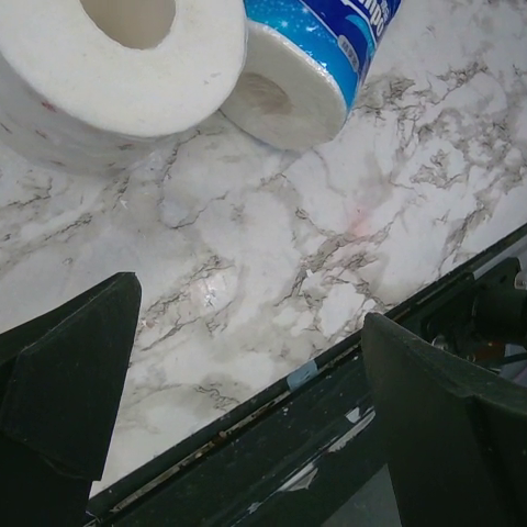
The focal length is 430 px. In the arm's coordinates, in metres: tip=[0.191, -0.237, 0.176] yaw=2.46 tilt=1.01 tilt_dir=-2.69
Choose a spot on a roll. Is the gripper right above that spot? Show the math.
Roll: pixel (312, 48)
Spot straight below the gripper: (118, 297)
Gap right in the image ≈ 0.077 m
Gap up in the image ≈ 0.140 m
Image right, in the arm's axes = (cos(yaw), sin(yaw)) = (cos(2.46), sin(2.46)) = (-0.777, 0.630)
Image up, in the arm's axes = (-sin(yaw), cos(yaw)) = (-0.630, -0.777)
Move = gap right × image right + gap up × image up = 0.077 × (-0.777, 0.630) + 0.140 × (-0.630, -0.777) = (-0.148, -0.060) m
Goal = tip + move = (0.191, -0.237) + (-0.148, -0.060) = (0.043, -0.297) m
Distance to move = √((-0.148)² + (-0.060)²) = 0.160 m
Lined up (within 0.02 m)? 0.160 ≥ 0.02, so no
